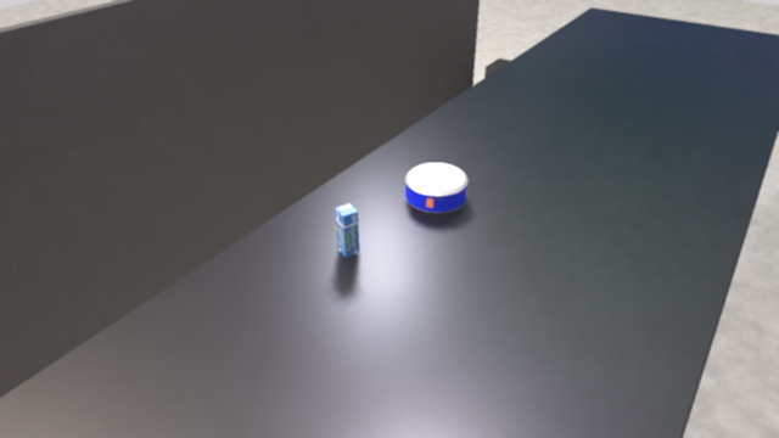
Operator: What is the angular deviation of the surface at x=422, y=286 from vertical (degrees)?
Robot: 90
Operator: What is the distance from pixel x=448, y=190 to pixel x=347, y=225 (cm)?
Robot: 15.8
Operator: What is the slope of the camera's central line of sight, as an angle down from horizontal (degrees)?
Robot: 34
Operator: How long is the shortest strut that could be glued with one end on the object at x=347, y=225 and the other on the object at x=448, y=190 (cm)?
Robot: 11.1
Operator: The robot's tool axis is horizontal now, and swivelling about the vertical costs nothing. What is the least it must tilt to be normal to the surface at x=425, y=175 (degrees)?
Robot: 90
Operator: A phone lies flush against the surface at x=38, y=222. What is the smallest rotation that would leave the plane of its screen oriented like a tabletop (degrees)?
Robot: 90
